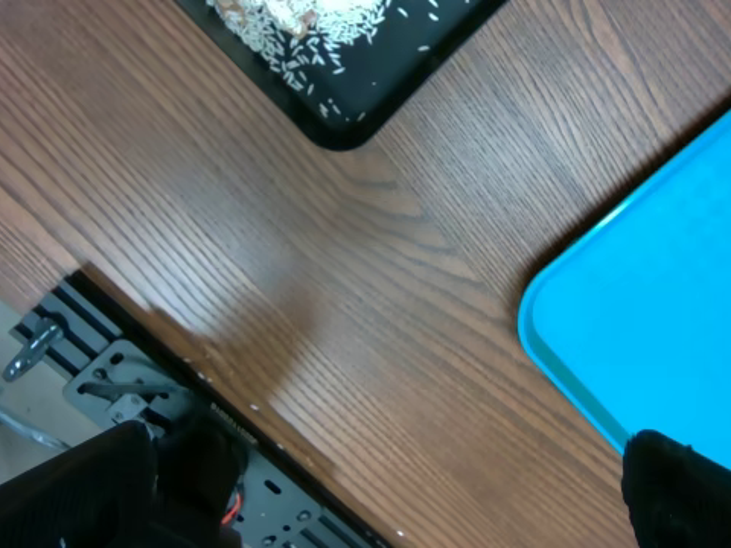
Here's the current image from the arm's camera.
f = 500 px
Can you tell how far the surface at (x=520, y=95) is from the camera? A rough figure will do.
The camera is 31 cm from the surface at (x=520, y=95).
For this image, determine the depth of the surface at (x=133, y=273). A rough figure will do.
It's roughly 36 cm from the lens.
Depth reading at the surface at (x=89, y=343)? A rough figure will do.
About 35 cm.
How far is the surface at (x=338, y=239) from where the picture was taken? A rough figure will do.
The surface at (x=338, y=239) sits about 34 cm away.
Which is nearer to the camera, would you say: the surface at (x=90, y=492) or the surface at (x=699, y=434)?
Pretty sure it's the surface at (x=90, y=492).
